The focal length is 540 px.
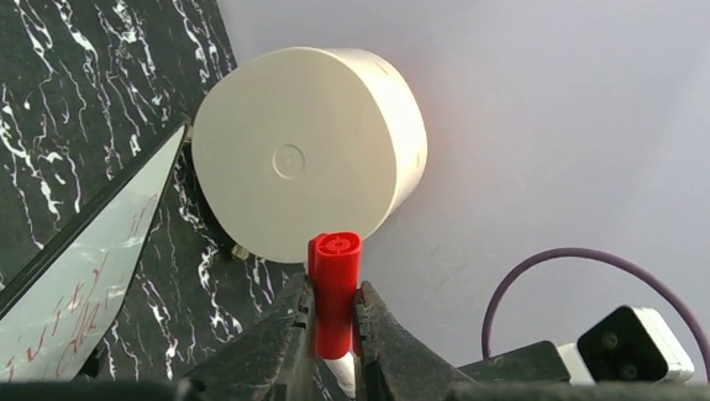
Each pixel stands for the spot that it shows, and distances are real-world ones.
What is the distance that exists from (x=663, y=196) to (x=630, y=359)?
48.3cm

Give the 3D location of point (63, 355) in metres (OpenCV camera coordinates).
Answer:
(-0.171, 0.091, 0.302)

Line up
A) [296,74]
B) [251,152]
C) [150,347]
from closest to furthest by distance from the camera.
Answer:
[150,347] < [296,74] < [251,152]

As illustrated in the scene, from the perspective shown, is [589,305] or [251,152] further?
[589,305]

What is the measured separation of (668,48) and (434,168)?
323 millimetres

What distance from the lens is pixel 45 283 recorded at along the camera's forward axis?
0.202 metres

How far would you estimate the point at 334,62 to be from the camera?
53.5cm

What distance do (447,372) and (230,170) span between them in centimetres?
54.3

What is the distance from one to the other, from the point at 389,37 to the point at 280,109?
300 millimetres

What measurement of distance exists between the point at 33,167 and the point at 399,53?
52.0cm

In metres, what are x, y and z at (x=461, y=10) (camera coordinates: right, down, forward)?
(0.147, -0.263, 0.757)

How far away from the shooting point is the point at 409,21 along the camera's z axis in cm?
78.3

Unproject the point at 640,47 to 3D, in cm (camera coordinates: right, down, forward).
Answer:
(35.4, -19.0, 67.8)

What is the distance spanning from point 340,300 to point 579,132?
0.659 m

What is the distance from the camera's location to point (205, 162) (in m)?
0.607

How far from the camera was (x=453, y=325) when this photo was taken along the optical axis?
77.8cm

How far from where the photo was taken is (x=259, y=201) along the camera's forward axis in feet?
1.959

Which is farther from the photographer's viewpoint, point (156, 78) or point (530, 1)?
point (530, 1)

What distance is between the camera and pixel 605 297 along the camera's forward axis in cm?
70.5

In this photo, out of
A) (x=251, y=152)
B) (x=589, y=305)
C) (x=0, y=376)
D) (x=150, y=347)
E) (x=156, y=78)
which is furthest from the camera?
(x=589, y=305)

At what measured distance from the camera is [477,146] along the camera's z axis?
75.6 cm

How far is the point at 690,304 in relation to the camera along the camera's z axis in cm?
66.8

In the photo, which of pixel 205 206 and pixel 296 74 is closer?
pixel 296 74
